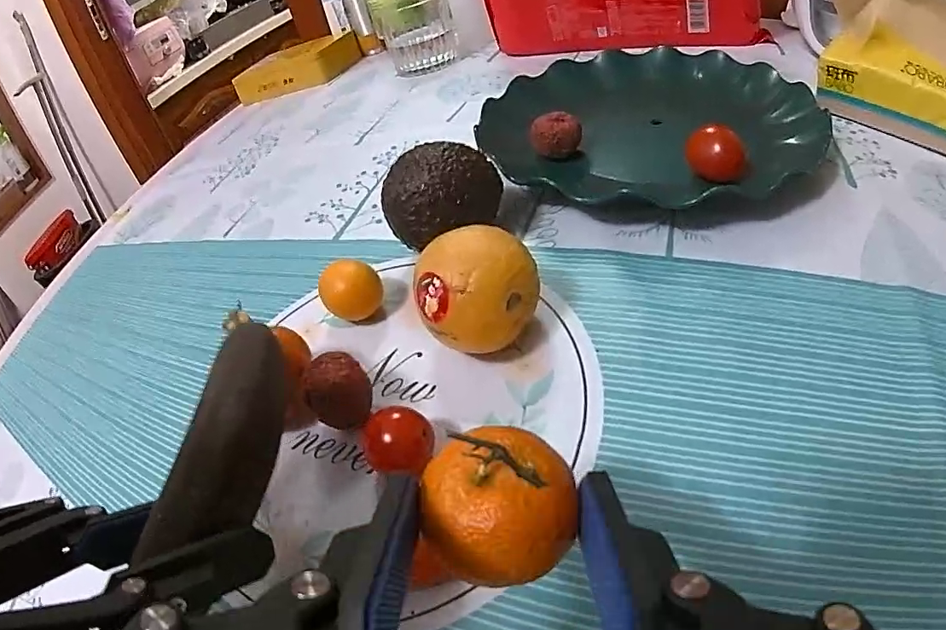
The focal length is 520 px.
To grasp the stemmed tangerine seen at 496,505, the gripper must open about 0.035 m.
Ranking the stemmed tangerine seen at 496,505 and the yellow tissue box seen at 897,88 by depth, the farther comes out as the yellow tissue box.
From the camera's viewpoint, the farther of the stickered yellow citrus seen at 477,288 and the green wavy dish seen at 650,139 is the green wavy dish.
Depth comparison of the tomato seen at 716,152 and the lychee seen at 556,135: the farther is the lychee.
